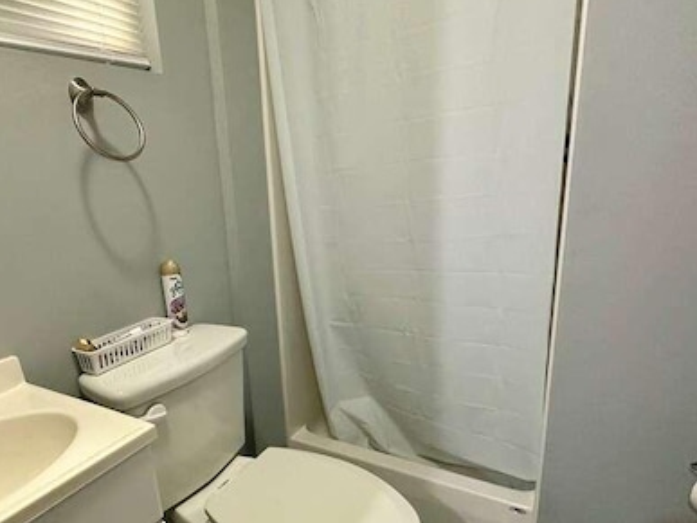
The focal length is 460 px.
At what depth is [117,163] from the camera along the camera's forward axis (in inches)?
41.4

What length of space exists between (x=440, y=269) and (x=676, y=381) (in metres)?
0.56

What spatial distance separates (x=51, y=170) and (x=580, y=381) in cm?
128

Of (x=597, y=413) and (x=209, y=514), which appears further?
(x=597, y=413)

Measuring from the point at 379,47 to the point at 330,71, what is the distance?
0.15 meters

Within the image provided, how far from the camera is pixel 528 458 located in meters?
1.36

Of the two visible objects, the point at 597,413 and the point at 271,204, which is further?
the point at 271,204

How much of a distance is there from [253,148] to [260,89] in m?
0.18

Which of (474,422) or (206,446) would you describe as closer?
(206,446)

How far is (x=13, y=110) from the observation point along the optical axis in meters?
0.84

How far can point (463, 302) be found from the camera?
4.42ft

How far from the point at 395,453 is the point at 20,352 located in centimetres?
121

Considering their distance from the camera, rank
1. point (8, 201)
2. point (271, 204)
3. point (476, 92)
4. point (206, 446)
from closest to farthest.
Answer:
point (8, 201) < point (206, 446) < point (476, 92) < point (271, 204)

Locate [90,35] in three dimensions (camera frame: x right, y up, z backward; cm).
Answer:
(-60, 52, -103)

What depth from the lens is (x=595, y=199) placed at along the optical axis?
1107mm

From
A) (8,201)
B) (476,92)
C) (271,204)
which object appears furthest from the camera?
(271,204)

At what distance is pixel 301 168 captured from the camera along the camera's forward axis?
4.77 feet

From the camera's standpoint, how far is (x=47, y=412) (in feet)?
2.32

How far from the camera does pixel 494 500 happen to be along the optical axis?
1.37m

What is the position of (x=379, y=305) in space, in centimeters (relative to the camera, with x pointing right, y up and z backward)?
(8, -14, -146)

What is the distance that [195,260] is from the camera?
129 centimetres

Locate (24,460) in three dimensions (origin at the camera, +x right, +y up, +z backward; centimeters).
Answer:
(-57, -35, -70)

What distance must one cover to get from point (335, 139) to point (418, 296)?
515mm
